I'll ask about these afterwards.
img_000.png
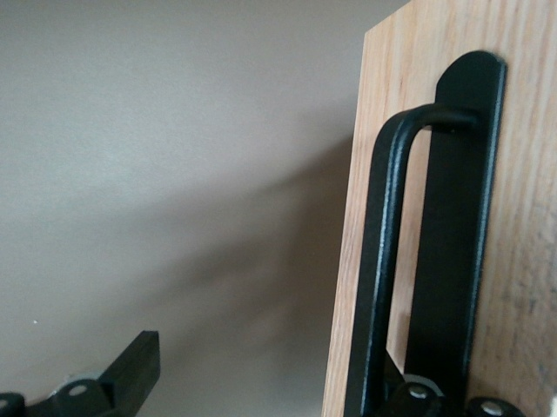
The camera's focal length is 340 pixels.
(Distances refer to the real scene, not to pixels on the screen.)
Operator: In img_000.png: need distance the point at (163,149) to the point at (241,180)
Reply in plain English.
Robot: The point at (163,149) and the point at (241,180) are 82 mm apart.
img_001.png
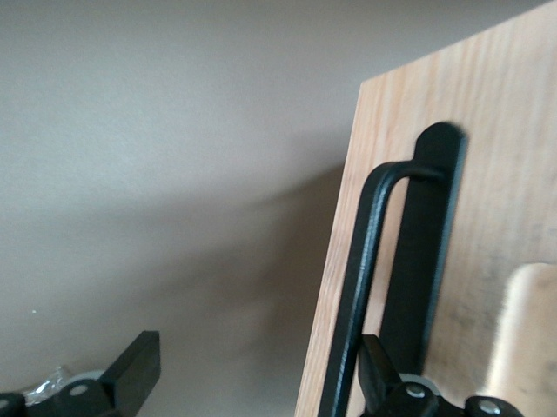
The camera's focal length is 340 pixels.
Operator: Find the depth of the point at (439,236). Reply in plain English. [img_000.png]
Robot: The camera sees the point at (439,236) at a depth of 124 mm.
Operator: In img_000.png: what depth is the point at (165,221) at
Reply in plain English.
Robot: The distance from the camera to the point at (165,221) is 333 mm.
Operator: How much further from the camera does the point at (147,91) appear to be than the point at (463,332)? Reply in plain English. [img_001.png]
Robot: The distance from the camera to the point at (147,91) exceeds that to the point at (463,332) by 195 mm.
